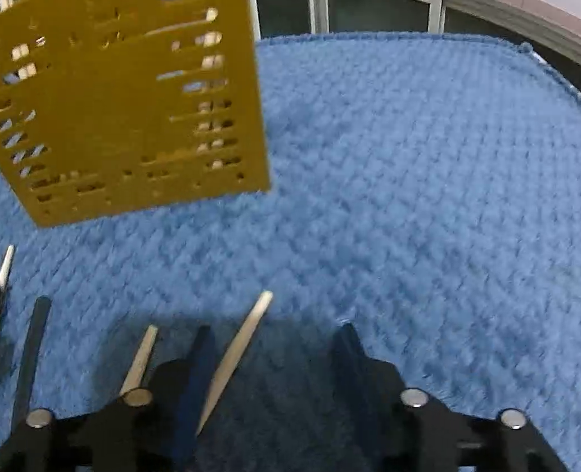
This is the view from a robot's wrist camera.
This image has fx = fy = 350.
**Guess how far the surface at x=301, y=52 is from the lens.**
about 31.9 cm

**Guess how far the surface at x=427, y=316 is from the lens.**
about 13.3 cm

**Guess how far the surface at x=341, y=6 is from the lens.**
about 106.7 cm

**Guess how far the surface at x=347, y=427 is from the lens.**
about 10.7 cm

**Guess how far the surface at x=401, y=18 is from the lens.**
about 90.1 cm

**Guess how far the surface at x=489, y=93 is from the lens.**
about 26.0 cm

